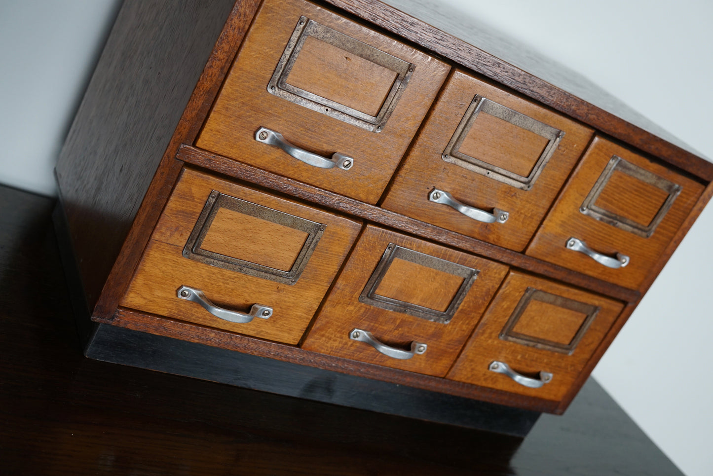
Need to know how long the curved metal handle seen at (302, 152) is before moving on. Give it in centimetres.
8.2 cm
Need depth of the metal label holder seen at (330, 105) from the camera. Give it in centimetres.
77.1 cm
Planning a pinch grasp: is the drawer front seen at (240, 259) narrower than the 9 cm finger gap?
no
